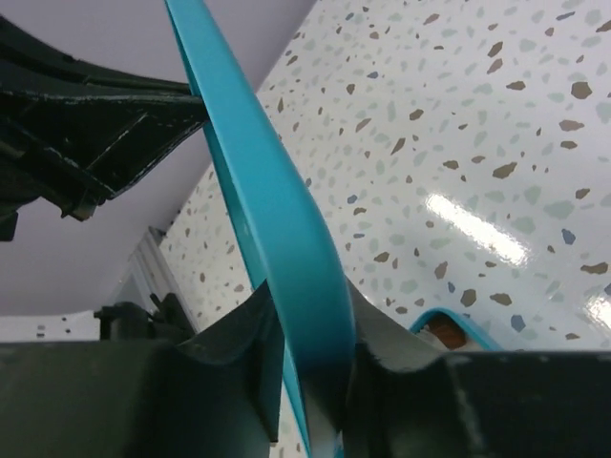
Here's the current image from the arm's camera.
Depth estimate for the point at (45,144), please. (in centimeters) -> 19.7 centimeters.
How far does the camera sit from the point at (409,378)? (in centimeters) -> 4.5 centimeters.
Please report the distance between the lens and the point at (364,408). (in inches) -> 2.8 inches.
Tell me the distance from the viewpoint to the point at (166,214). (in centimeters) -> 81.2 centimeters.
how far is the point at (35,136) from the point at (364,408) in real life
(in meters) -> 0.215 meters.
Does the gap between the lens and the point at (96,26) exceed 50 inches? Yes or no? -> No.
